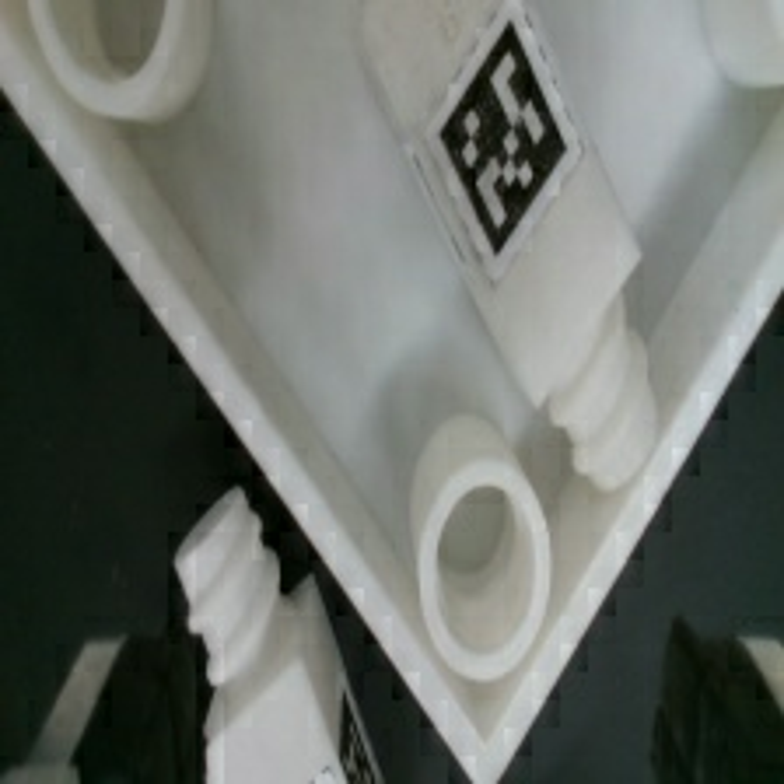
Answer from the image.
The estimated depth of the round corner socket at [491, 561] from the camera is 16 cm.
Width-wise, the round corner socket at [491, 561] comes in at 3 cm.
